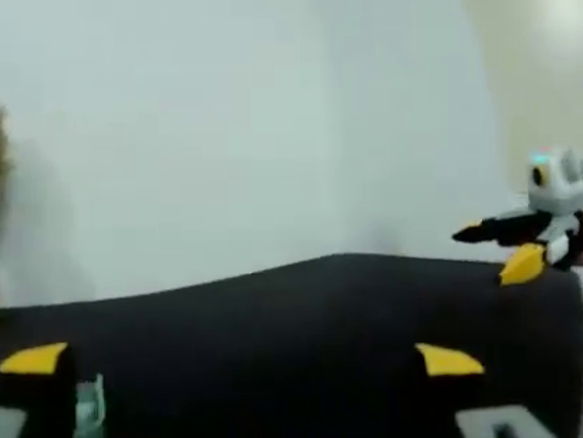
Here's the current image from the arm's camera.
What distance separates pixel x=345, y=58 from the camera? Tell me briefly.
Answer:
Pixel x=345, y=58 sits about 81.5cm away.
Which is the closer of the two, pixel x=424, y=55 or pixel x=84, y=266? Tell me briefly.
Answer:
Pixel x=84, y=266 is nearer.
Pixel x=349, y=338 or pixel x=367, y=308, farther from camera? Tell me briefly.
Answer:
Pixel x=367, y=308.
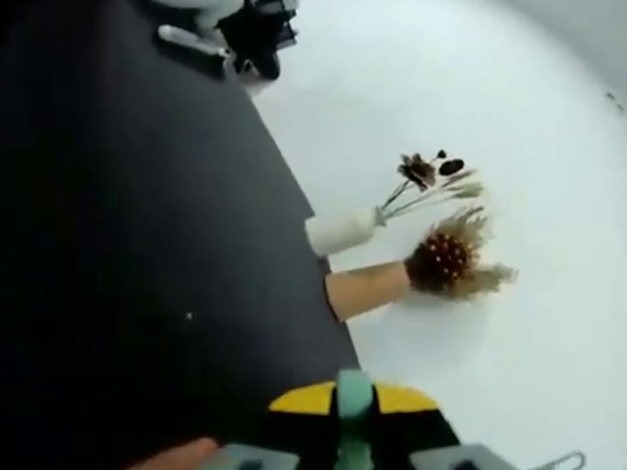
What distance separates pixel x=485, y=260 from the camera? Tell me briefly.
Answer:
Pixel x=485, y=260 sits about 51.3cm away.
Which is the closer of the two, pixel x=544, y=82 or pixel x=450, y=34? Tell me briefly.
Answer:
Pixel x=544, y=82 is nearer.
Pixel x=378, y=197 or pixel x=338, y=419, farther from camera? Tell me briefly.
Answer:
Pixel x=378, y=197.
